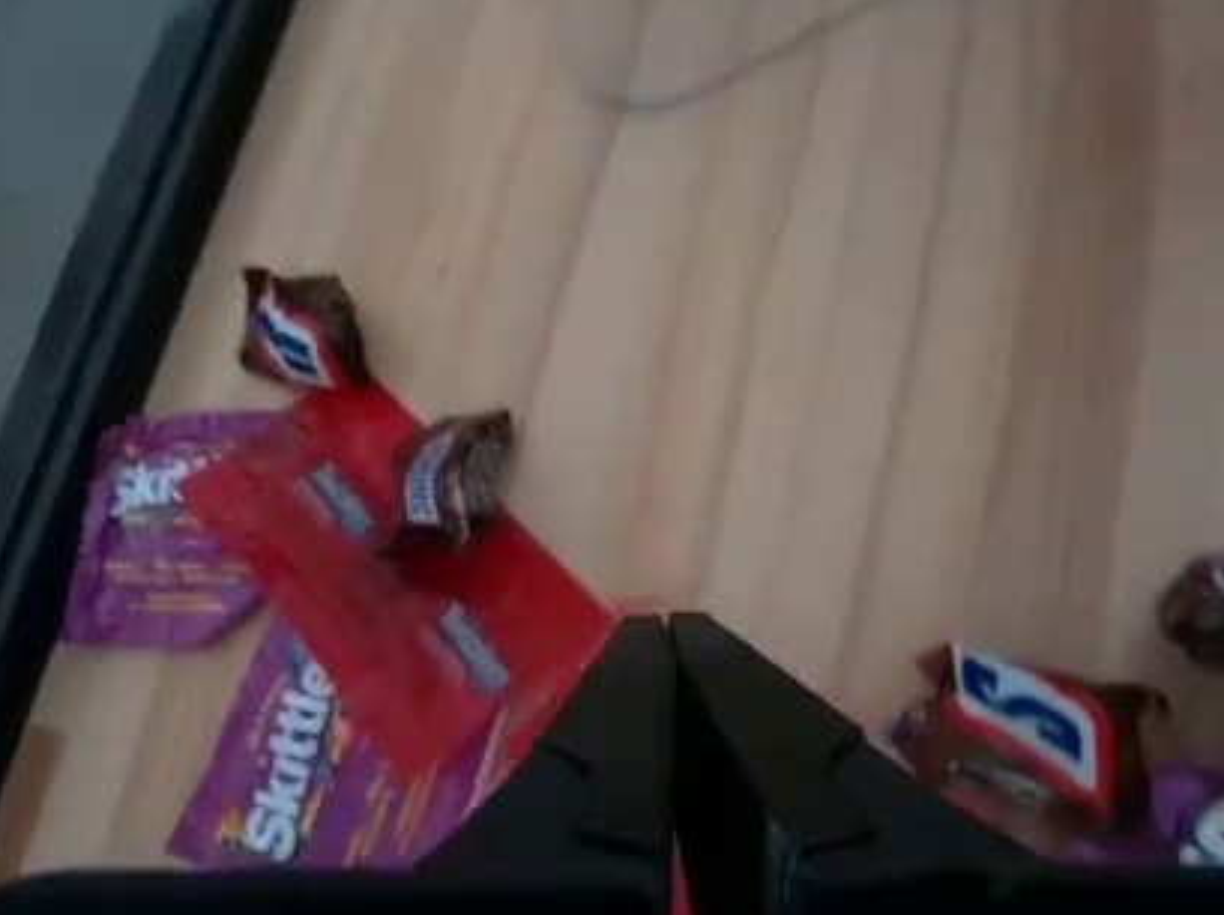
How far should the jaws open to grab the small dark brown sweet at (x=300, y=348), in centimeters? Just the number. -> 3.4
